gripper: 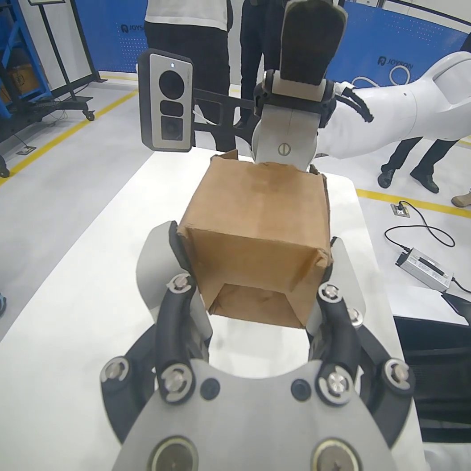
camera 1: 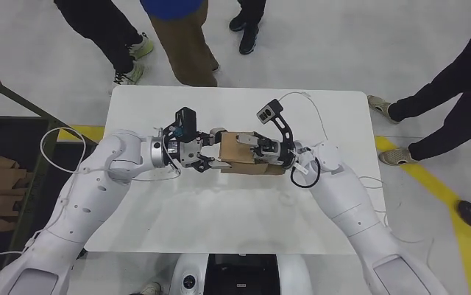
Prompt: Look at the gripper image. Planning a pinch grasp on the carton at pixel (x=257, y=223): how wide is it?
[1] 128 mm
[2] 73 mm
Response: [2] 73 mm

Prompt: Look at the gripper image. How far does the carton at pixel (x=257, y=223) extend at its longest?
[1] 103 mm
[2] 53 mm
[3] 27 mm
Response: [1] 103 mm

